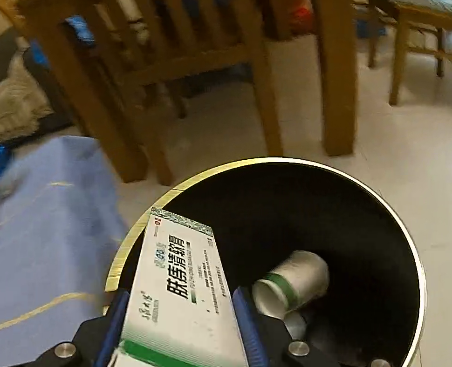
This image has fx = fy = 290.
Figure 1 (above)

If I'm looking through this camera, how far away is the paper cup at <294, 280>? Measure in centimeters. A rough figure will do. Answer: Around 30cm
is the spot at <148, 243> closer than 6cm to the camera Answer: Nope
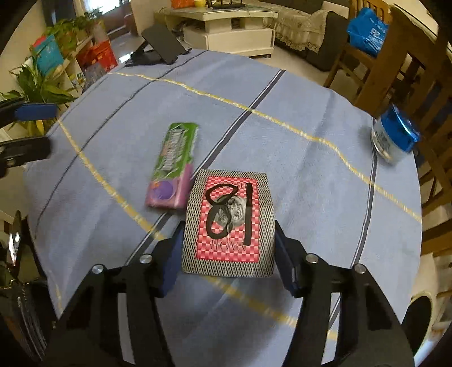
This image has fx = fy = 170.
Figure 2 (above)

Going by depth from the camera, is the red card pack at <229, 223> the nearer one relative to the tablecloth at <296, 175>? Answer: Yep
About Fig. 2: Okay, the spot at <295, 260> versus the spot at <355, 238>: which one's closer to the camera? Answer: The spot at <295, 260>
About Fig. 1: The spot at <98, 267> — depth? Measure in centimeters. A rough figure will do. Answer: Around 22cm
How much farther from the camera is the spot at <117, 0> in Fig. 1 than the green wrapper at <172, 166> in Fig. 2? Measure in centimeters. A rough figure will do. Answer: 40cm
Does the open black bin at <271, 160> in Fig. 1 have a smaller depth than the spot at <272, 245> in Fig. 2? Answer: Nope
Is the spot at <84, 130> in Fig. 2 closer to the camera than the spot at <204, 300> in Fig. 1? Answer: Nope
